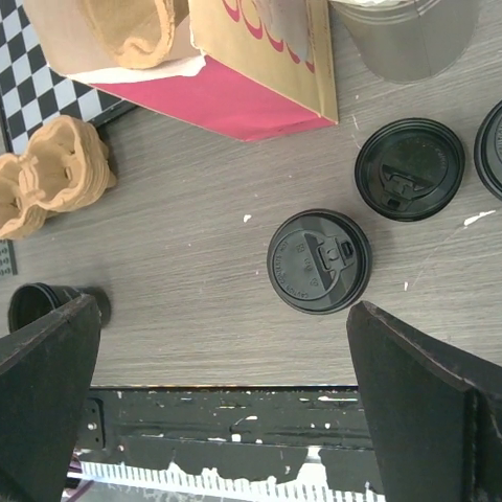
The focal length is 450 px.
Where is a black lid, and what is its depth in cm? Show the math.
Location: (411, 157)
Edge pixels: (386, 215), (433, 122)
Apparent size = sqrt((433 - 386)^2 + (215 - 122)^2) = 104 px
Real size: about 9.1 cm
Distance = focal length * real size / apparent size = 450 * 9.1 / 104 = 39.4 cm
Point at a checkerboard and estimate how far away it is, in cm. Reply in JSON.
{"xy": [39, 94], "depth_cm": 63.9}
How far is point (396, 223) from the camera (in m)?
0.441
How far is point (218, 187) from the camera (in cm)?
53.3
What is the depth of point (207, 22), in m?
0.232
